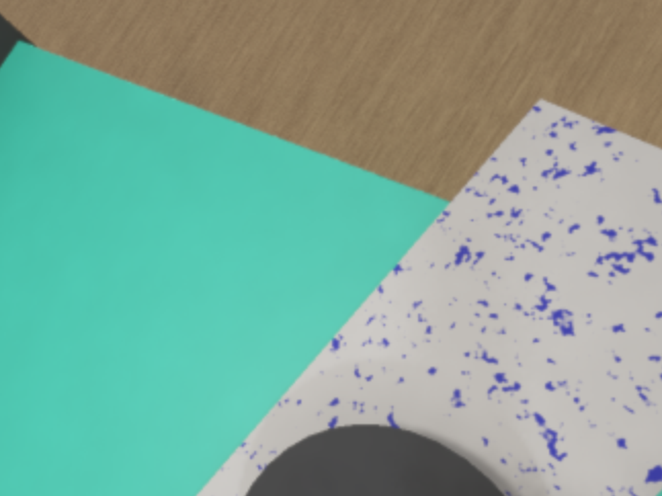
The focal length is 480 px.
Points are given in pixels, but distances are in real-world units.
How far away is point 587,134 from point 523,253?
97 mm

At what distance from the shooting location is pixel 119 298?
0.436 meters

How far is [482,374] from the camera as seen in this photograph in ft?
1.042

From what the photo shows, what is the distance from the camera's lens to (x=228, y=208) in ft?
1.435

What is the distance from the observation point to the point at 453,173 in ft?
4.201

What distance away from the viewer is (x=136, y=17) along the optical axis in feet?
6.503

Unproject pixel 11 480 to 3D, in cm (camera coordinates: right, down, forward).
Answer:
(-29.3, 21.3, 39.3)

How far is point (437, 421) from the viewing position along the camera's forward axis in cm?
31.3

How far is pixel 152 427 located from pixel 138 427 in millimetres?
15

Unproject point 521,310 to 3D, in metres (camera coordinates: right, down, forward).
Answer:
(0.125, 0.043, 0.327)

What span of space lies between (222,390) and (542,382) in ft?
0.751

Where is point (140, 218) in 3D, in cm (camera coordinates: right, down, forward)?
(-19.2, -2.9, 46.6)

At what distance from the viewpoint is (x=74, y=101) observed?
57.2 centimetres

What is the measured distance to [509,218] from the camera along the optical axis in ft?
1.163

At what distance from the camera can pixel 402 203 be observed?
1.267ft

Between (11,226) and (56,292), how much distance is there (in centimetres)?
12.8
